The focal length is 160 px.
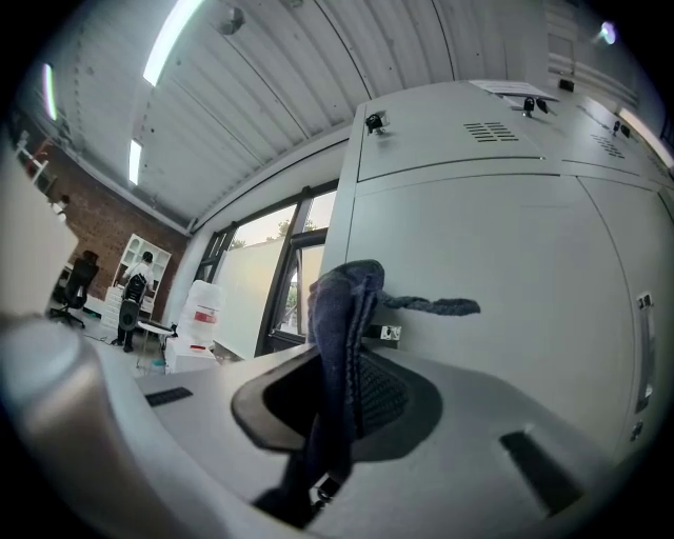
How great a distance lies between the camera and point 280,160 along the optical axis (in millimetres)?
1484

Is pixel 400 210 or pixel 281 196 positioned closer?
pixel 400 210

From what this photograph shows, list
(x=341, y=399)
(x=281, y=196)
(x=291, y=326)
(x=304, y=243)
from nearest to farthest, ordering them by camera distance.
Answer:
(x=341, y=399), (x=291, y=326), (x=304, y=243), (x=281, y=196)

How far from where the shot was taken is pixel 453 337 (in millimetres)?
90

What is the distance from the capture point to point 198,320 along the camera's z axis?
31.89 inches

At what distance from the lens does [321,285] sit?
0.104 metres

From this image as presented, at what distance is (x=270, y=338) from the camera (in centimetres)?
107.3

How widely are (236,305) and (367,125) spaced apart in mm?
1917

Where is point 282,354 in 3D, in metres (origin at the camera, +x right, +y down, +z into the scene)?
(-0.032, 0.051, 0.082)

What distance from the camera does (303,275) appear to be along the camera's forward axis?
4.472ft

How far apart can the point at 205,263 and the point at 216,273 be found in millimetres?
785

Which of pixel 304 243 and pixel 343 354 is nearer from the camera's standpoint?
pixel 343 354

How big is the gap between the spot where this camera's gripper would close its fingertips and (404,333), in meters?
0.056

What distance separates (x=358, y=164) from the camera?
0.222 meters

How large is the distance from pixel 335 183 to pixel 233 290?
67.33 inches

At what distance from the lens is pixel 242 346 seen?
127.2 centimetres

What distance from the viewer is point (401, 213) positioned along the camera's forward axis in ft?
0.494

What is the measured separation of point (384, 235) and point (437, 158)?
0.130 metres

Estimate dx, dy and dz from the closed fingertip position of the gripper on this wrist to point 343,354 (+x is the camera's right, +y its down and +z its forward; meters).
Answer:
(0.010, -0.001, -0.020)

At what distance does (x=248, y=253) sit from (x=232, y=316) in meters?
0.801

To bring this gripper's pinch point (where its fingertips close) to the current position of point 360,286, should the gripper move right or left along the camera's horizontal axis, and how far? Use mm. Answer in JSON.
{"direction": "right", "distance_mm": 22}

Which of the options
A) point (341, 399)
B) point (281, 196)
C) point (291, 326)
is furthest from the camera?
point (281, 196)

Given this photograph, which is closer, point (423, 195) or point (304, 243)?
point (423, 195)

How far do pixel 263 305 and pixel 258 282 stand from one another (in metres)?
0.291

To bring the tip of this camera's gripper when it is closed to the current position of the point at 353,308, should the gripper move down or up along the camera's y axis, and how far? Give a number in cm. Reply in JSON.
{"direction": "up", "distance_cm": 2.6}

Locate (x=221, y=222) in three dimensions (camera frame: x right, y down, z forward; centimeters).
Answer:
(-223.5, -81.8, 260.3)

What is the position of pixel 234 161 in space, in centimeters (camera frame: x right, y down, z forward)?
(-139.4, -139.4, 168.8)
